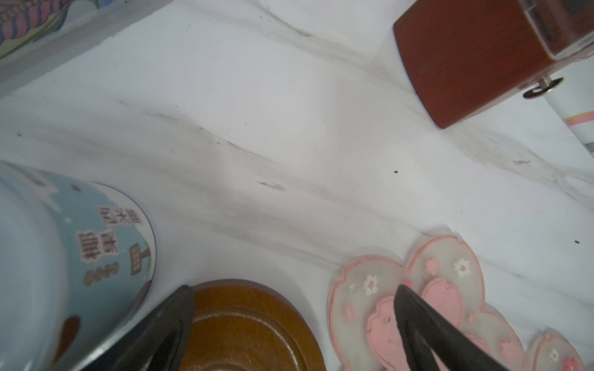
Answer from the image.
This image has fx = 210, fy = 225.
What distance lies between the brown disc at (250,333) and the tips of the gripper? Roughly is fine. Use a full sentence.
From the fingertips, the distance to the brown disc at (250,333) comes to 3 centimetres.
